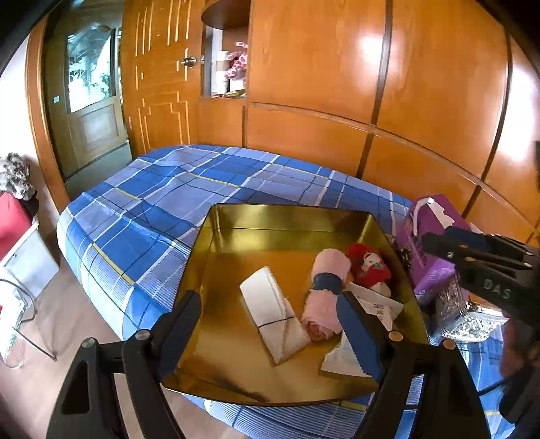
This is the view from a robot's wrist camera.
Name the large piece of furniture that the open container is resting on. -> A bed
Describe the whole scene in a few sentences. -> A bedroom has a bed with a blue plaid cover, and an open container on it holds white, pink and red soft-looking items. Wooden panels line the wall behind the bed, and a purple object and an ornate silvery one sit to the right. Black gripper parts show at the bottom and right edges.
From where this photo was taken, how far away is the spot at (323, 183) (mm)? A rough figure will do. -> 495mm or so.
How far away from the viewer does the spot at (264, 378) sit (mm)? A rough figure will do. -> 187mm from the camera.
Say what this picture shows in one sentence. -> The picture shows an open yellowish-brown container of soft-looking items on a blue plaid surface in a bedroom, with black gripper parts at the edges.
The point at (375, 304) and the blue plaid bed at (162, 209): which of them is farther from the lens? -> The blue plaid bed is the farther one.
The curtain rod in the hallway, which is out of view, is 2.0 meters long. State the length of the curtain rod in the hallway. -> The curtain rod in the hallway is 2.0 meters long.
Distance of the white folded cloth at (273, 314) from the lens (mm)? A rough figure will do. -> Roughly 216mm.
